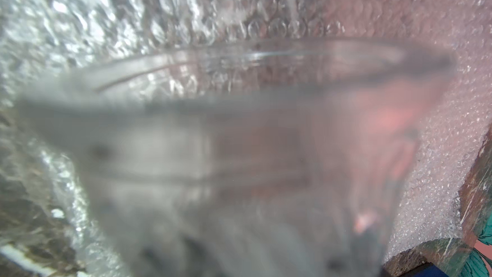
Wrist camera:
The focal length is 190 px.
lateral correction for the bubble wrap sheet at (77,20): Left
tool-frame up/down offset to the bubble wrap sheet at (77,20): Up: 96 millimeters
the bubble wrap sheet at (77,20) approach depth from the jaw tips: 18 millimeters
